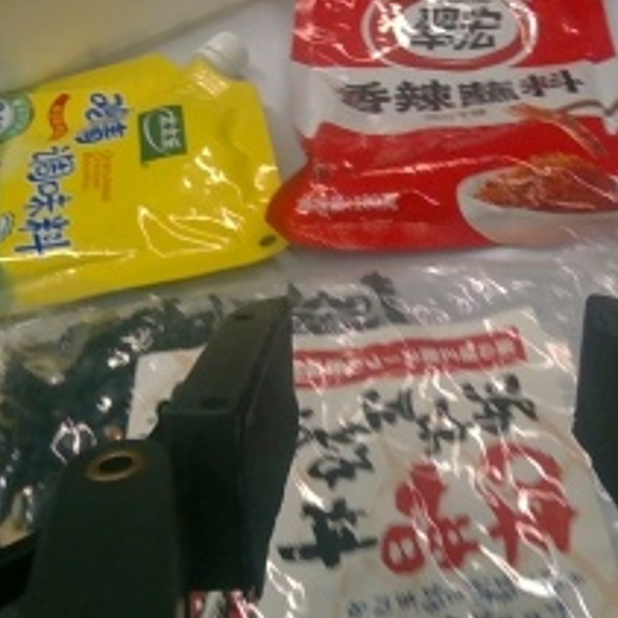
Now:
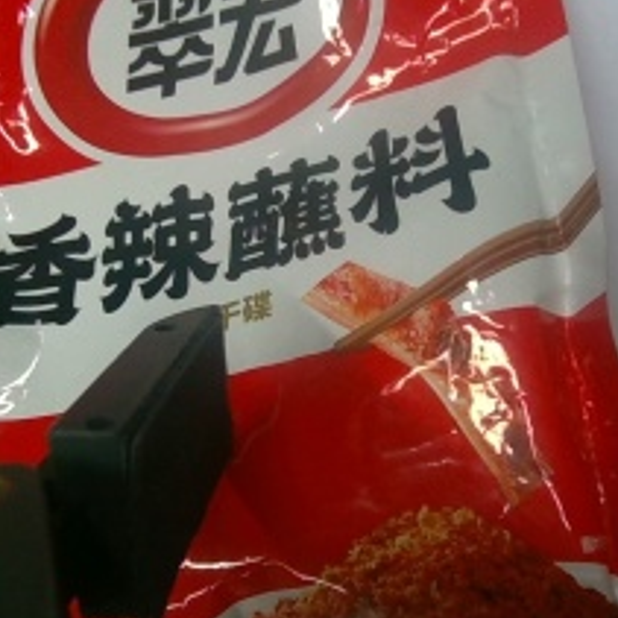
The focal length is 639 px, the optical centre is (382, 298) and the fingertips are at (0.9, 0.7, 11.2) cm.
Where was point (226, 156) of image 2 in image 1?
[457, 74]
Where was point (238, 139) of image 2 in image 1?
[464, 69]
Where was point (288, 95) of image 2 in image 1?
[489, 59]
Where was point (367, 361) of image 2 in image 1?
[537, 123]
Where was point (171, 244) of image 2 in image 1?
[429, 97]
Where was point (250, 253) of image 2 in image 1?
[471, 101]
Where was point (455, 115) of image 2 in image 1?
[568, 71]
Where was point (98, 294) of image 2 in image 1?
[393, 107]
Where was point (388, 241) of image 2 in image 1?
[539, 98]
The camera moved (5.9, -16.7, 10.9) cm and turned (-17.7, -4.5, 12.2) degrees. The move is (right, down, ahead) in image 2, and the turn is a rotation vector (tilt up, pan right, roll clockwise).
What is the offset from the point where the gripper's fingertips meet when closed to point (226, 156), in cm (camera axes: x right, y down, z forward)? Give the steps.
Same point in image 1: (457, 74)
Lens distortion: small
With the camera's turn undone = (457, 74) rotated by (17.7, 4.5, -12.2) degrees = (444, -207)
Disparity in y = -207 - 156 = -363 px
Pixels from centre = -207 - 298 = -505 px
Depth = (focal length * move down - pixels from centre * move ahead) / disparity = (639 * (-16.7) - (-505) * 10.9) / (-363) = (-10671.3 - (-5504.5)) / (-363) = -5166.8 / (-363) = 14.2 cm
Right of the camera = (x - centre x) * depth / focal length = (226 - 382) * 14.2 / 639 = -3.5 cm
Down from the camera = (y - centre y) * depth / focal length = (156 - 298) * 14.2 / 639 = -3.2 cm
Offset = (right, down, depth) - fingertips = (-3.5, -3.2, 14.2) - (0.9, 0.7, 11.2) = (-4.4, -3.9, 3.0) cm
Would the fingertips close on that exact spot? no
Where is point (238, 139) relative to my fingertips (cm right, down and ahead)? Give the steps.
Same point in image 1: (464, 69)
Lens distortion: small
With the camera's turn undone = (464, 69) rotated by (17.7, 4.5, -12.2) degrees = (452, -216)
Disparity in y = -216 - 139 = -355 px
Pixels from centre = -216 - 298 = -514 px
Depth = (focal length * move down - pixels from centre * move ahead) / disparity = (639 * (-16.7) - (-514) * 10.9) / (-355) = (-10671.3 - (-5602.6)) / (-355) = -5068.7 / (-355) = 14.3 cm
Right of the camera = (x - centre x) * depth / focal length = (238 - 382) * 14.3 / 639 = -3.2 cm
Down from the camera = (y - centre y) * depth / focal length = (139 - 298) * 14.3 / 639 = -3.6 cm
Offset = (right, down, depth) - fingertips = (-3.2, -3.6, 14.3) - (0.9, 0.7, 11.2) = (-4.1, -4.3, 3.1) cm
Would the fingertips close on that exact spot? no
